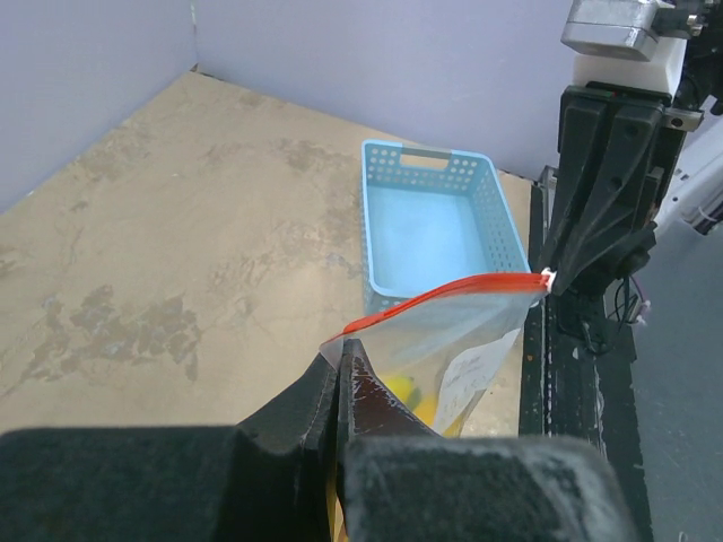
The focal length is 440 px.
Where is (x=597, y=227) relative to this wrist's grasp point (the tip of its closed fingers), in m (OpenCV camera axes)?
(0.164, -0.057, 0.149)

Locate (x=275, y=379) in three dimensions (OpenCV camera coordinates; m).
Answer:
(-0.103, 0.117, 0.491)

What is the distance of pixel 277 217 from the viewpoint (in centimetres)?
65.1

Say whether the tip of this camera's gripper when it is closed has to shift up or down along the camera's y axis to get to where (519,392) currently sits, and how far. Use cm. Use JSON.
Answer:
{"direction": "down", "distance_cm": 12.0}

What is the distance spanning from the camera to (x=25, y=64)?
54.3 cm

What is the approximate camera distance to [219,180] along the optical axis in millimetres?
678

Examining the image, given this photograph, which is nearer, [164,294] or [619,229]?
[619,229]

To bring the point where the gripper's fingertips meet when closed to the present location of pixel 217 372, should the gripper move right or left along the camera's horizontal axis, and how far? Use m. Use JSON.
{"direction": "left", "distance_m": 0.158}

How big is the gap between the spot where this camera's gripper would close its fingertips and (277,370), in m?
0.372

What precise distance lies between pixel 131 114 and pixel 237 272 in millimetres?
395

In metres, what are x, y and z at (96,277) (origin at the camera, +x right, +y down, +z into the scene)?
(-0.330, 0.003, 0.531)

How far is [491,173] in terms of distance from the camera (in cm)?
67.5

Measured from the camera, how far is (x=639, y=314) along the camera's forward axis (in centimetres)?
64.7

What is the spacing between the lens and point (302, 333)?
534mm

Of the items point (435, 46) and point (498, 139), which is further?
point (498, 139)

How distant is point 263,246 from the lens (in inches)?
24.03

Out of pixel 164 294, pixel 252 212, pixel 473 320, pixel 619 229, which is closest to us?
pixel 473 320

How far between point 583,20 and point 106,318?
52.7cm

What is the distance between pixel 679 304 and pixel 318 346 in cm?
57.1

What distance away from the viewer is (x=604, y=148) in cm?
27.9

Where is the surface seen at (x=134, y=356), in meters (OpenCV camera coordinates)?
(-0.255, 0.089, 0.479)

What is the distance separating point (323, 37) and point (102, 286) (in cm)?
57.0

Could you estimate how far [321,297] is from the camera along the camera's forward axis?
0.575 meters

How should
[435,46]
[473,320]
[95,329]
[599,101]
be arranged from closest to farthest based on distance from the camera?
[473,320] < [599,101] < [95,329] < [435,46]

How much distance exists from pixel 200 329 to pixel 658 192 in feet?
1.526

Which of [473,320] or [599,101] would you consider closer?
[473,320]

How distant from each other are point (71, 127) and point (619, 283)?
858mm
